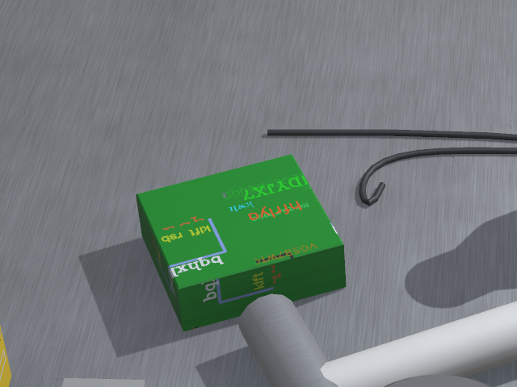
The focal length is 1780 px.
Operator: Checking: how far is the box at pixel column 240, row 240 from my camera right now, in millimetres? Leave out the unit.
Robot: 821
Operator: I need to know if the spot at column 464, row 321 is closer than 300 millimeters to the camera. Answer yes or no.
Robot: No
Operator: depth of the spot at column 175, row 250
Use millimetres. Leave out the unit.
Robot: 819
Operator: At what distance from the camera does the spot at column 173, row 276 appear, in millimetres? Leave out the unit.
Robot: 806
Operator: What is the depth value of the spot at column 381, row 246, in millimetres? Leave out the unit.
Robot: 853
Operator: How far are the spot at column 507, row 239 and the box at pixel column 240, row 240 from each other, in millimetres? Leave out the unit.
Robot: 130
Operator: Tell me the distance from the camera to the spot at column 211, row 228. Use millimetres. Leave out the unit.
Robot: 830
